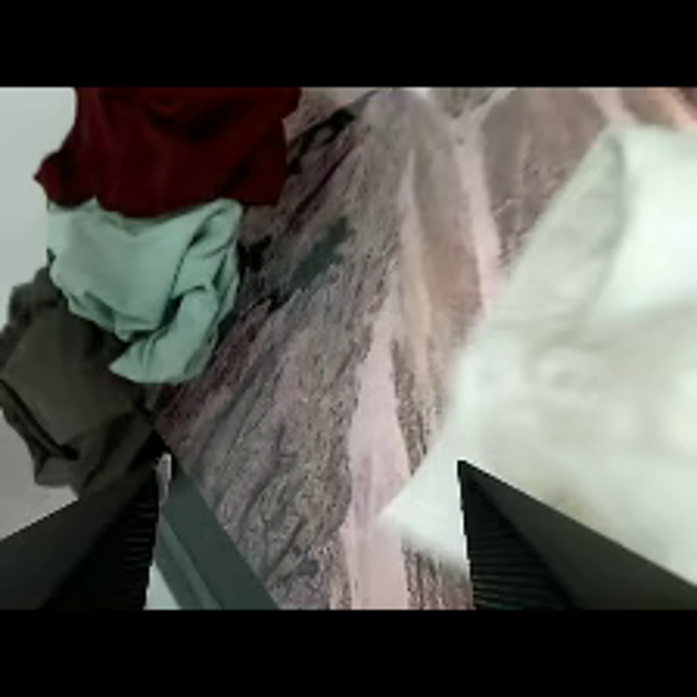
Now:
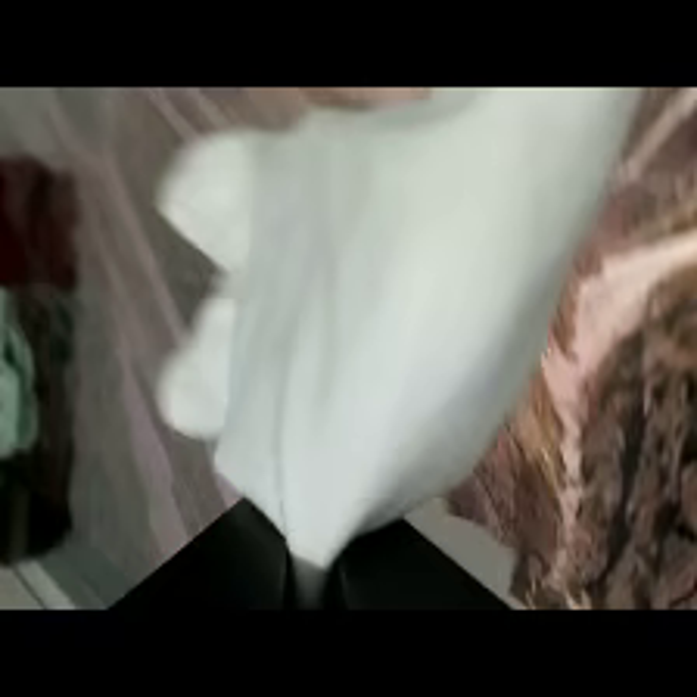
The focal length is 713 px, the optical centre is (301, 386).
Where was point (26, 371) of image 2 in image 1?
[228, 297]
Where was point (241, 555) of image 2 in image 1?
on the gripper
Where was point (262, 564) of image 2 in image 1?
on the gripper
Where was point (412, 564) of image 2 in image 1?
on the gripper
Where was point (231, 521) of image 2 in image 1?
on the gripper
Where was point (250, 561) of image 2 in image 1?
on the gripper
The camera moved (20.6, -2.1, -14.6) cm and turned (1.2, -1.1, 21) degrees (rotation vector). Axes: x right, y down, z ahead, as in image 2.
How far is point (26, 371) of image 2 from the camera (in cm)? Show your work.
In image 1: (228, 297)
Lens distortion: small
With the camera's turn undone = (228, 297) rotated by (-1.2, 1.1, -21) degrees = (217, 341)
Parallax in x = 217 - 26 = 191 px
Pixels from centre = 217 - 301 = -84 px
Depth = (focal length * move right - pixels from centre * move ahead) / parallax = (713 * 20.6 - (-84) * (-14.6)) / 191 = (14687.8 - 1226.4) / 191 = 13461.4 / 191 = 70.5 cm
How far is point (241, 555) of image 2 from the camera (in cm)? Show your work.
In image 1: it moves with the camera, so can't triangulate
Depth: about 11.4 cm
